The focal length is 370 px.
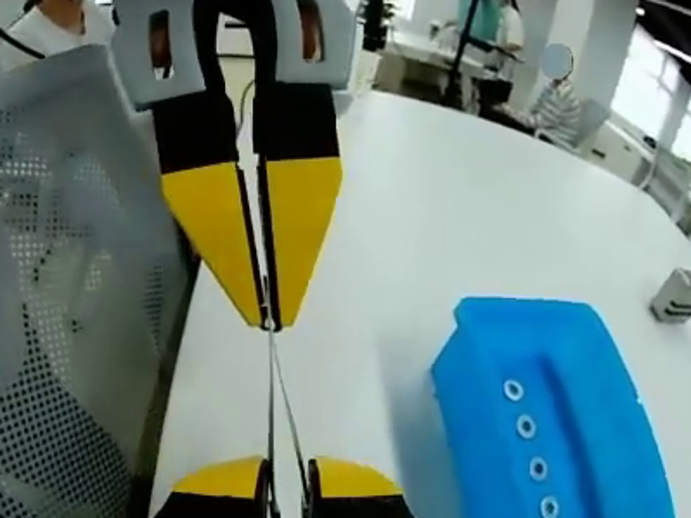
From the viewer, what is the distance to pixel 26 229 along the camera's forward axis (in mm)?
113

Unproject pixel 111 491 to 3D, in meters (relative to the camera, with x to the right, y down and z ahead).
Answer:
(-0.109, 0.113, 0.124)

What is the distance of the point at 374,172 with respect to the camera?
1.242 feet

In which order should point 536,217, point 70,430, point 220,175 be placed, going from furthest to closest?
point 536,217 > point 70,430 > point 220,175

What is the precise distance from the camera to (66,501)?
0.099m

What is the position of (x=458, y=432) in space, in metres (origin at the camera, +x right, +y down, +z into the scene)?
(0.060, 0.085, 0.164)

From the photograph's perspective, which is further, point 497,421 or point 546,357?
point 546,357

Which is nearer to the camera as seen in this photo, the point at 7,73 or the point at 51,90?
the point at 7,73

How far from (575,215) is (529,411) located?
1.245ft

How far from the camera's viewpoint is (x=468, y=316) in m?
0.171

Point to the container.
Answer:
[601, 359]

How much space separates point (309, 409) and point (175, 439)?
0.066 metres

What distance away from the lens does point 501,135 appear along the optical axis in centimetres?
64.8

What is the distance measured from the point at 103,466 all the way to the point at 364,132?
1.488 ft

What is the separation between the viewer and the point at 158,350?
18.2cm

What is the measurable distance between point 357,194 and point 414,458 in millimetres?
233

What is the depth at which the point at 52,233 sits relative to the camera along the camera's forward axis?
0.125 m

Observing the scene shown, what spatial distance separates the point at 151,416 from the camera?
0.163 m
